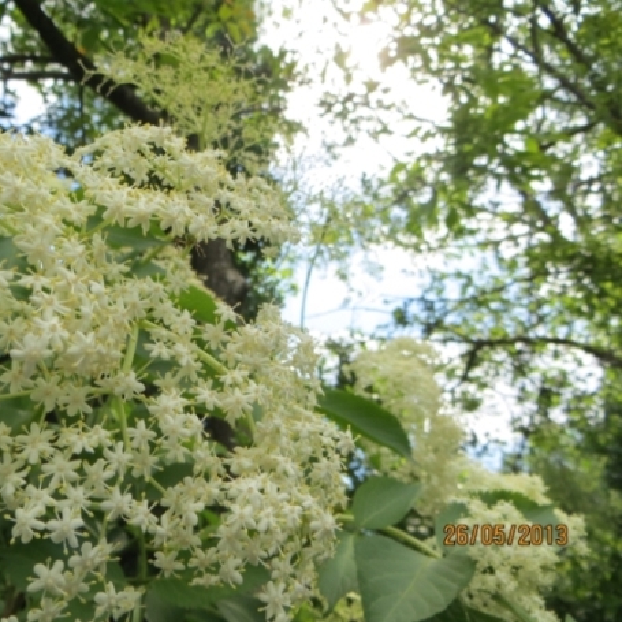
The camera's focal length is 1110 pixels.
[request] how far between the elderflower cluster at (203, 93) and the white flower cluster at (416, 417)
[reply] 22.5 cm
